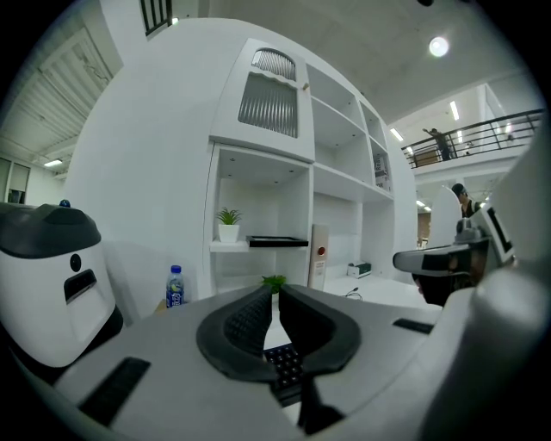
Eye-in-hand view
pixel of the thin dark slab: (278, 242)
Euclidean distance pixel (318, 202) to pixel (185, 219): 27 inches.
range pixel (383, 129) to pixel (266, 271): 49 inches.
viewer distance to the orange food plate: Can't see any orange food plate.
